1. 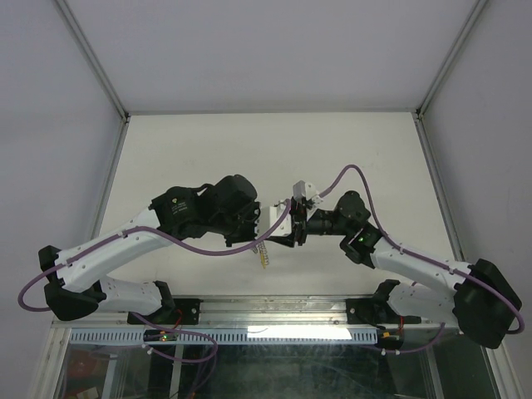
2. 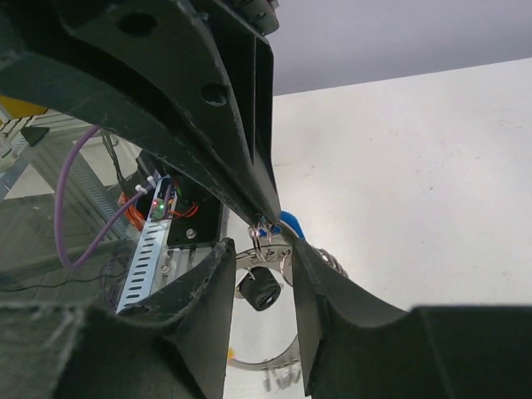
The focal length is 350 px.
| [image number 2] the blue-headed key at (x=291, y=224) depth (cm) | 17 |
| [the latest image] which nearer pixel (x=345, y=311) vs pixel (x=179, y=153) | pixel (x=345, y=311) |
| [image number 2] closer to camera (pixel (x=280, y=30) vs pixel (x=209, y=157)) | pixel (x=209, y=157) |
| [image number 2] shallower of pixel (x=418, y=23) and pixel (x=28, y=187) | pixel (x=418, y=23) |
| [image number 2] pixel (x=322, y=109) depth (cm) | 62 |
